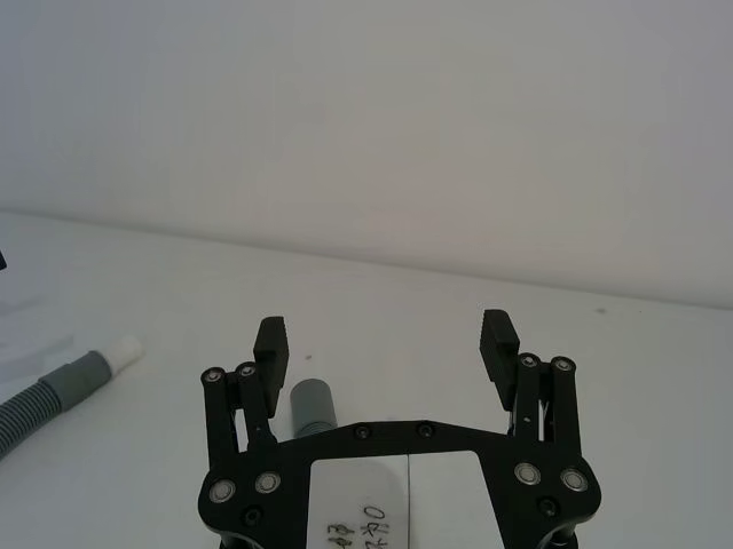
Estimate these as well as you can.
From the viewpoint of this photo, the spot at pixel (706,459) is 28.6 centimeters away.
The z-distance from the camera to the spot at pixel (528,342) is 37.0 centimeters.
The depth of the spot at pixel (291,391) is 29.2 centimeters.
